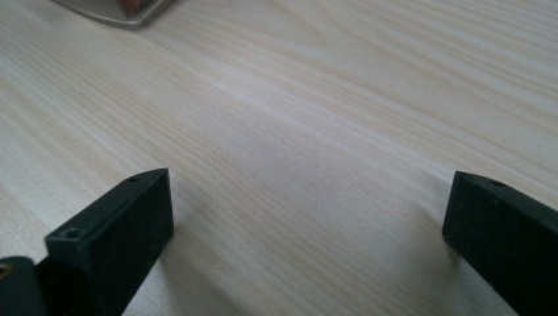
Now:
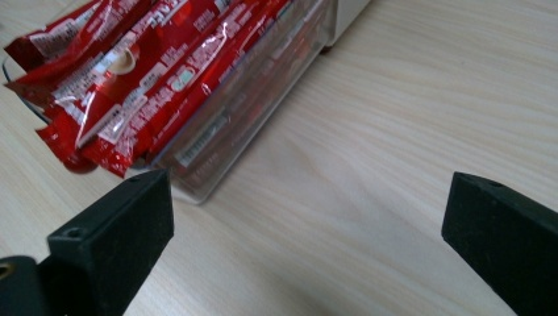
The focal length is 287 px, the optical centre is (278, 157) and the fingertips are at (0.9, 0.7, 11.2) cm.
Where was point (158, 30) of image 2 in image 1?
out of view
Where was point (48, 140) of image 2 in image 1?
out of view
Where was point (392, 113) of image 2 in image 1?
out of view
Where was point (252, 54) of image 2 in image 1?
out of view
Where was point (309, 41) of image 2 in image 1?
out of view
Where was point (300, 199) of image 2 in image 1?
[257, 27]
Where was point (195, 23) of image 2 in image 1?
out of view
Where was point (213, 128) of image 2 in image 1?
out of view
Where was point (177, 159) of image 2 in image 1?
out of view
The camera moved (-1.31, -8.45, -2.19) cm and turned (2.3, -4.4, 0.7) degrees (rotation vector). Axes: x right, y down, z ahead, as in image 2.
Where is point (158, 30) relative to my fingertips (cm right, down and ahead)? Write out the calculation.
Match in image 1: out of view, so can't triangulate
Depth by eye ≈ 14.2 cm
Right of the camera = (x − centre x) × depth / focal length = (158 − 278) × 14.2 / 287 = -5.9 cm
Down from the camera = (y − centre y) × depth / focal length = (30 − 157) × 14.2 / 287 = -6.3 cm
Offset = (right, down, depth) − fingertips = (-5.9, -6.3, 14.2) − (0.9, 0.7, 11.2) = (-6.8, -7.0, 3.0) cm
Between the fingers? no
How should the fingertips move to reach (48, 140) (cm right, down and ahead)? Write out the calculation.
Match in image 1: out of view, so can't triangulate
Depth by eye ≈ 12.5 cm
Right of the camera ≈ -10.2 cm
Down from the camera ≈ -0.8 cm
Offset = (right, down, depth) − fingertips = (-10.2, -0.8, 12.5) − (0.9, 0.7, 11.2) = (-11.1, -1.5, 1.3) cm
Between the fingers? no
